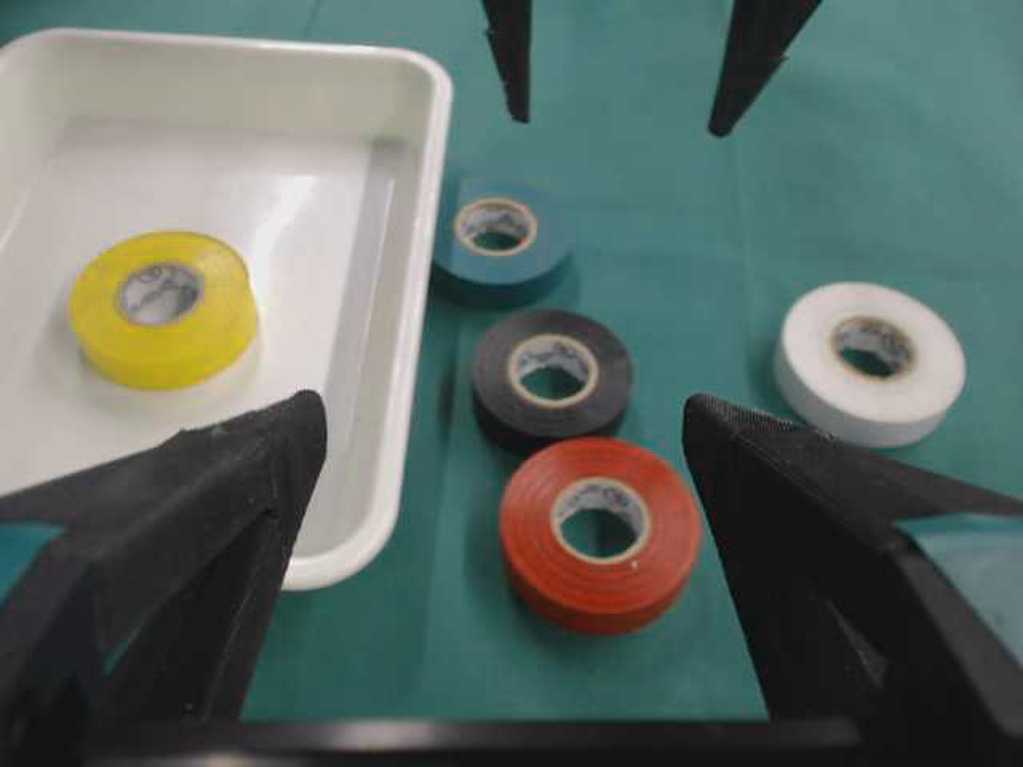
width (the teal roll seen at (505, 256)) - 5.5 centimeters
distance from camera to the teal roll seen at (505, 256) - 45.5 centimeters
width of the yellow tape roll seen at (162, 307) - 7.2 centimeters
the yellow tape roll seen at (162, 307) depth from viewpoint - 44.5 centimeters
Distance (the yellow tape roll seen at (162, 307), the teal roll seen at (505, 256)) - 15.3 centimeters
